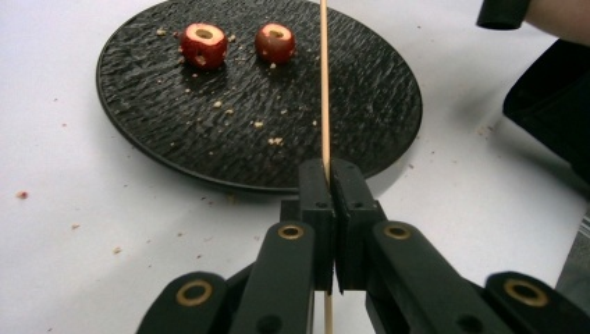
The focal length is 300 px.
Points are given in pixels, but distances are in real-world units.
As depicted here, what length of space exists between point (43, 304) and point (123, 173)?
0.066m

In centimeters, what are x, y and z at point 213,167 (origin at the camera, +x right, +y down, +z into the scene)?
(-3.9, 0.0, 14.6)

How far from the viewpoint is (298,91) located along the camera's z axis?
0.692 feet

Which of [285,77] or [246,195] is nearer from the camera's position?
[246,195]

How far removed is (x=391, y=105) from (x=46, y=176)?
20.4cm

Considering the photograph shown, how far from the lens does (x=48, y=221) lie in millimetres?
138

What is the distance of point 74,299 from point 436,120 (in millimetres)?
242

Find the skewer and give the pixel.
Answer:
(324,91)

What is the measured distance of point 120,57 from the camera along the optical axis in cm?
18.5

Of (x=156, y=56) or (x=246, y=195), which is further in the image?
(x=156, y=56)

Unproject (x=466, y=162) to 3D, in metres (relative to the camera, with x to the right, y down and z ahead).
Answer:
(0.118, -0.004, 0.206)

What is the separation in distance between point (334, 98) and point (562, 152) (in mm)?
153

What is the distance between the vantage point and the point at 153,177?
161 mm

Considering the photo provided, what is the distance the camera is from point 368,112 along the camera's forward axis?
0.664ft

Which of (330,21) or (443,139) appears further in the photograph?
(330,21)

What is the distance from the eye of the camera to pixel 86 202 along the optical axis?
0.147m

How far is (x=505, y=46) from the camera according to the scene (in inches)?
12.93

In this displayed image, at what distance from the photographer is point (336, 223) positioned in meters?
0.084
